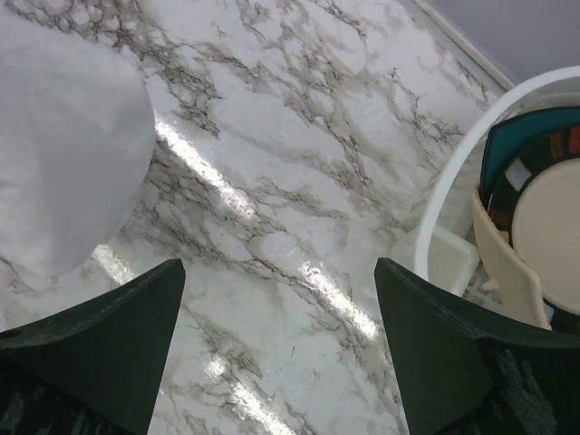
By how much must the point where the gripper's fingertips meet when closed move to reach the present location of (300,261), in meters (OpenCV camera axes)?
(0.016, 0.034, 0.305)

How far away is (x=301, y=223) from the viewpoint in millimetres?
460

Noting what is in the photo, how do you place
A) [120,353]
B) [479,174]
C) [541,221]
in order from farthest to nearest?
1. [479,174]
2. [541,221]
3. [120,353]

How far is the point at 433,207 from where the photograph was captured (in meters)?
0.30

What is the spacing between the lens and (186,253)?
44.7 cm

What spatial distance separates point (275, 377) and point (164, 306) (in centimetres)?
34.6

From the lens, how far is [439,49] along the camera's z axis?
1.657ft

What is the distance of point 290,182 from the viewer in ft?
1.53

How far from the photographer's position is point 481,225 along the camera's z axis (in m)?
0.32

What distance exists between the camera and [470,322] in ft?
0.26

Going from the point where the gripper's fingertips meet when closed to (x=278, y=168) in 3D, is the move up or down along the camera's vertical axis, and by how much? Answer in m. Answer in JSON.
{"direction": "up", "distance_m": 0.087}

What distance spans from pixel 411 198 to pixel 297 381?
10.81 inches

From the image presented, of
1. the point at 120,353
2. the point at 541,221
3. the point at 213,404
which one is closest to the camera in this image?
the point at 120,353

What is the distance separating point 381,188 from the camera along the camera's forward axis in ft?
1.55

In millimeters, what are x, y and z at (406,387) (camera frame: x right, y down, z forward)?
(37, 55, 115)

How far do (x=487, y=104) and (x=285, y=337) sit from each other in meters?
0.42

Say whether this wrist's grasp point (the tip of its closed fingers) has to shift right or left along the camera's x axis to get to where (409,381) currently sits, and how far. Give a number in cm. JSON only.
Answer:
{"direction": "right", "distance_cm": 4.3}

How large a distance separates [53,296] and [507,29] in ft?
2.21

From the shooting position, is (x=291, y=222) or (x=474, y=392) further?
(x=291, y=222)

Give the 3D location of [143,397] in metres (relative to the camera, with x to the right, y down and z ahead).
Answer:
(-0.047, 0.056, 0.110)

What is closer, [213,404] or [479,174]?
[479,174]

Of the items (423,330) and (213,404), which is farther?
(213,404)

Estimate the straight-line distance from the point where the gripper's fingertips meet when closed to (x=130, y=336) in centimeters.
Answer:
6.4

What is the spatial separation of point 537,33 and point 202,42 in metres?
0.43

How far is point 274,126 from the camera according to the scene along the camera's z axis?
47.5cm

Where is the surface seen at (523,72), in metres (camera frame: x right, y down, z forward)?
(0.322, -0.204, 0.491)
